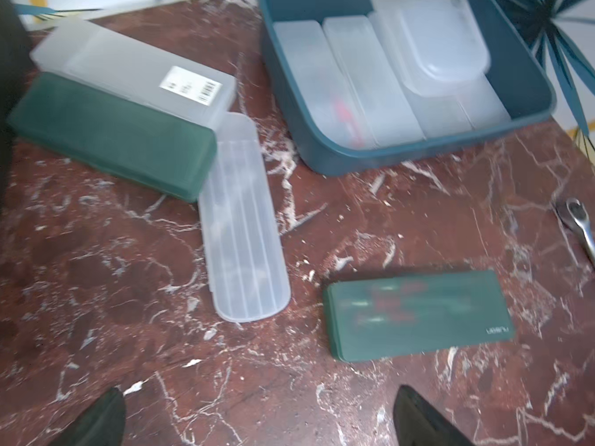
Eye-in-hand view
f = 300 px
If the lone green case located at (417, 315) were slid straight up to the top edge of the photo, would it still be in the left half?
Answer: No.
Pushed sideways the long way to the frame's border, which border does the labelled frosted case located at (133, 67) hit, right or left?
Answer: Right.
